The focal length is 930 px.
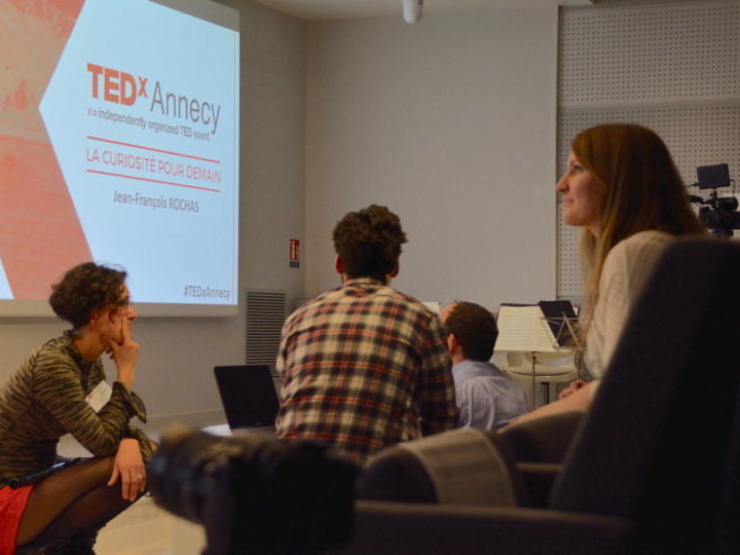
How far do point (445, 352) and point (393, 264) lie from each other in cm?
26

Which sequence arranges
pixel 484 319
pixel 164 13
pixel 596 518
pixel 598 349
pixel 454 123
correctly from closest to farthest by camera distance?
1. pixel 596 518
2. pixel 598 349
3. pixel 484 319
4. pixel 164 13
5. pixel 454 123

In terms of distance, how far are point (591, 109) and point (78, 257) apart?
12.6 ft

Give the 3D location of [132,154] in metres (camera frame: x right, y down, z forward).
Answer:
(-1.47, -0.76, 5.76)

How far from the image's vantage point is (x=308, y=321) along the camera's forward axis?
2069 millimetres

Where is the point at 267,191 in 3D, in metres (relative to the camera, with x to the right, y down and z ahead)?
(-0.77, -0.65, 7.06)

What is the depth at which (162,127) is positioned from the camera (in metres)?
6.01

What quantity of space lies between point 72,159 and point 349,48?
2793 millimetres

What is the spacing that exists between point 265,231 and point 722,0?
3.70 metres

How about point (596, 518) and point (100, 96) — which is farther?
point (100, 96)

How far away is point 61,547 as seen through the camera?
2.46 m

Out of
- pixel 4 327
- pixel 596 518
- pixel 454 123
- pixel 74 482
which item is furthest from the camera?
pixel 454 123

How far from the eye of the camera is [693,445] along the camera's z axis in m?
1.11

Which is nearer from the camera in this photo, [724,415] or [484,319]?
[724,415]

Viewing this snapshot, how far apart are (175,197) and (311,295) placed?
1672 mm

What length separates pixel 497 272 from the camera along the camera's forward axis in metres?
7.01

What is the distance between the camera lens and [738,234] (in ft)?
22.6

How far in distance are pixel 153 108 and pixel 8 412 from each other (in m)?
3.89

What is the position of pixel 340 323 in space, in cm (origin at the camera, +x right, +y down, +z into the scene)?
(-6, 10, 203)

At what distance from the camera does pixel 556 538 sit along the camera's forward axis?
102cm

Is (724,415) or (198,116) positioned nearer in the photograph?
(724,415)

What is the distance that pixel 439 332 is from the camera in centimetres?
209

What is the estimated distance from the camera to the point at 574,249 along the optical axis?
6873 mm
